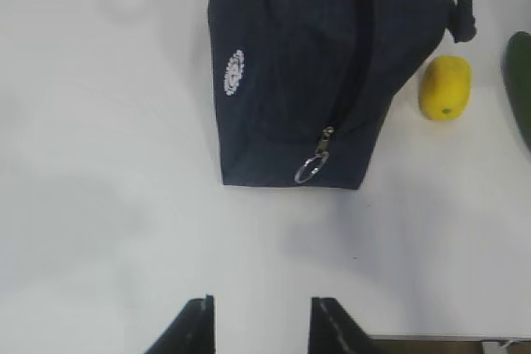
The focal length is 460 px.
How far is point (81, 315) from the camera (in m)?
0.376
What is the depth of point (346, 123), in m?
0.350
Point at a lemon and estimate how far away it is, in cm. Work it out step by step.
Pixel: (447, 86)
Endpoints: (445, 54), (445, 120)
Apparent span = 120 - 54 = 66 px
Real span: about 6.6 cm
Depth = focal length * real span / apparent span = 460 * 6.6 / 66 = 46.0 cm
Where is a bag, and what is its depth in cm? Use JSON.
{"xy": [301, 84], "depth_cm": 31.6}
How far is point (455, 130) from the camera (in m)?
0.478
